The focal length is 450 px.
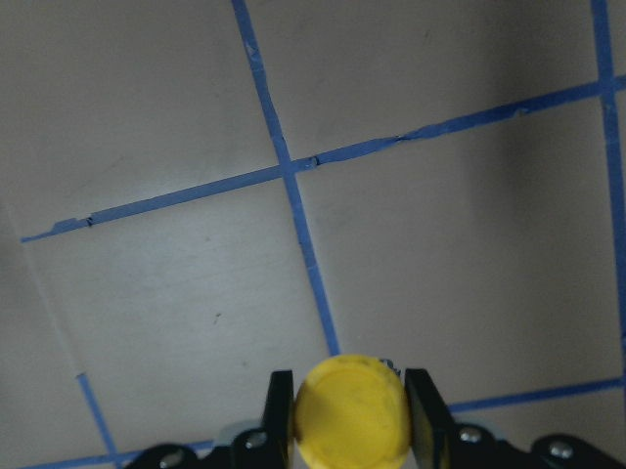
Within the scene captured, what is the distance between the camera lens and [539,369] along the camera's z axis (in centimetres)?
38.5

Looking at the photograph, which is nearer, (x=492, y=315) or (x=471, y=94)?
(x=471, y=94)

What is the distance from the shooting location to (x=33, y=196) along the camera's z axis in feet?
1.277

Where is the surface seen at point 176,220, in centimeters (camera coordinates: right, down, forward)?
(-12.0, -0.9, 38.2)

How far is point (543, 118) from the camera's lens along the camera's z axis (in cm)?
32.9

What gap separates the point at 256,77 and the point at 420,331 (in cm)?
24.7

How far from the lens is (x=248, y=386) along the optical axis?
1.380 feet

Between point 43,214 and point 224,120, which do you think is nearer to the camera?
point 224,120

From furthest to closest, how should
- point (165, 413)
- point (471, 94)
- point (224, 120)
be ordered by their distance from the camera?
1. point (165, 413)
2. point (224, 120)
3. point (471, 94)

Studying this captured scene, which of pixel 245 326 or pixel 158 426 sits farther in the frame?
pixel 158 426

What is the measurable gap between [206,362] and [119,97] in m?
0.242

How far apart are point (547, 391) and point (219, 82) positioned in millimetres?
375

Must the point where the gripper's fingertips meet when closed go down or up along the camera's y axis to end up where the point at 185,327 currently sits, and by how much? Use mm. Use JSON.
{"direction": "down", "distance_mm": 28}

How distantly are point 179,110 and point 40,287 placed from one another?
0.214m

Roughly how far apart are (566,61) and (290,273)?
0.856 feet

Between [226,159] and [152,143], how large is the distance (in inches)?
2.45

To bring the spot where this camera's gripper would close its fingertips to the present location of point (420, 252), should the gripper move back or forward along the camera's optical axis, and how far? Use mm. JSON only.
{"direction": "forward", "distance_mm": 208}

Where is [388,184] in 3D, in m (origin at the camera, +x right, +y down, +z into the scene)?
(0.055, -0.037, 0.355)

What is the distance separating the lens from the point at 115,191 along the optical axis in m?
0.380

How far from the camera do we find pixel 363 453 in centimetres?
13.9

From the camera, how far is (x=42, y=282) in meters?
0.412

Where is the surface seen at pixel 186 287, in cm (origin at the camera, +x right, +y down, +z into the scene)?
(-11.7, 5.0, 39.9)

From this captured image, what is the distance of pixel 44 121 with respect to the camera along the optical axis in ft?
1.213

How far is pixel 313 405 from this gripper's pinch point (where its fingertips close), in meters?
0.020

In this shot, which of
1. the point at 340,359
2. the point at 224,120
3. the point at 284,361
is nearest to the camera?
the point at 340,359

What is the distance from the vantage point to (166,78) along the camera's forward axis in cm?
35.0

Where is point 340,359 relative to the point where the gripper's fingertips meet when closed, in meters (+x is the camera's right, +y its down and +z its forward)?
(-0.003, -0.017, -0.007)
